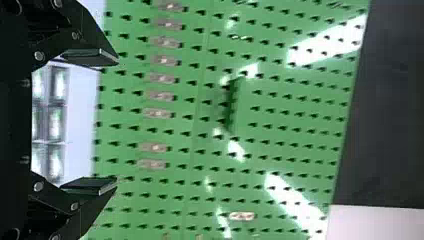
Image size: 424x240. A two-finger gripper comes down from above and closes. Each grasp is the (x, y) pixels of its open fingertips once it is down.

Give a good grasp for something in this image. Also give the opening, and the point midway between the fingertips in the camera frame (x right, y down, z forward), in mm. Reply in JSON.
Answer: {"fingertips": [[224, 104], [247, 112]], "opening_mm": 72, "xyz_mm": [66, -40, 616]}

